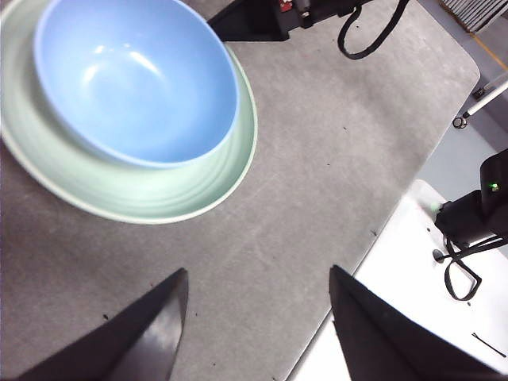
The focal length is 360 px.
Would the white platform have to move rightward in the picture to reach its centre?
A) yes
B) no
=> B)
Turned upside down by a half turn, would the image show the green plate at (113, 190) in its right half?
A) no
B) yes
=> B)
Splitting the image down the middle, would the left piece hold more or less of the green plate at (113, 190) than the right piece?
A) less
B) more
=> B)
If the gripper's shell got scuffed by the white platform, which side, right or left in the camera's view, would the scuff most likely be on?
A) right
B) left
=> A)
